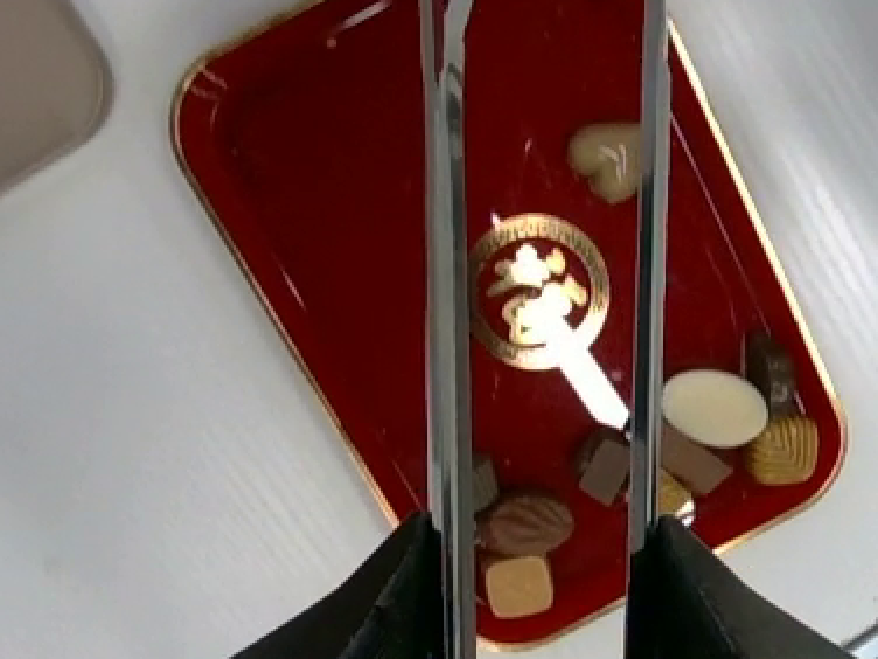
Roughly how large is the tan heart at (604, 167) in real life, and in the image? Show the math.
Physical span ≈ 2.6 cm
Opposite edges: (602, 125), (607, 202)
Span in pixels = sqrt((607 - 602)^2 + (202 - 125)^2) = 77 px
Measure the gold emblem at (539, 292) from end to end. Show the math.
Physical span ≈ 5.6 cm
Opposite edges: (539, 216), (539, 368)
Span in pixels = 368 - 216 = 152 px
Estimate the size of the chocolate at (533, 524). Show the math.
Physical span ≈ 3.5 cm
Opposite edges: (479, 524), (573, 524)
Span in pixels = 573 - 479 = 94 px
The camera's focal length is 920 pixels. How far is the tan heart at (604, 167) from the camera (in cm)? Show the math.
Depth = focal length * physical span / span in pixels = 920 * 2.6 / 77 = 31.1 cm
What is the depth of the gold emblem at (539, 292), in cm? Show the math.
Depth = focal length * physical span / span in pixels = 920 * 5.6 / 152 = 33.9 cm
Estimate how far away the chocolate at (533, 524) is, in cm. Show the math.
Depth = focal length * physical span / span in pixels = 920 * 3.5 / 94 = 34.3 cm
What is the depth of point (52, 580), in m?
0.346
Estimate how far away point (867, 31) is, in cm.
33.2
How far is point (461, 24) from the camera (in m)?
0.313
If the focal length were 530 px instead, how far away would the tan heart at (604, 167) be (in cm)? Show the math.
Depth = focal length * physical span / span in pixels = 530 * 2.6 / 77 = 17.9 cm
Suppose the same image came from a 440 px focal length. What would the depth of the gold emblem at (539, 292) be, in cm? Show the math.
Depth = focal length * physical span / span in pixels = 440 * 5.6 / 152 = 16.2 cm
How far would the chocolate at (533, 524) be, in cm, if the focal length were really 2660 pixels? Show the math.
Depth = focal length * physical span / span in pixels = 2660 * 3.5 / 94 = 99.0 cm
